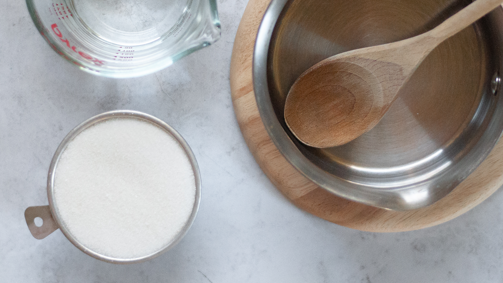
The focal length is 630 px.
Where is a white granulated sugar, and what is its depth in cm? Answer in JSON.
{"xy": [123, 188], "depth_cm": 37.0}
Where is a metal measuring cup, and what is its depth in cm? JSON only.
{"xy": [54, 213], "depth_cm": 36.4}
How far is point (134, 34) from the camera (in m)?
0.39
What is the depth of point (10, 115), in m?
0.40
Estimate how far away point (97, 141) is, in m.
0.37
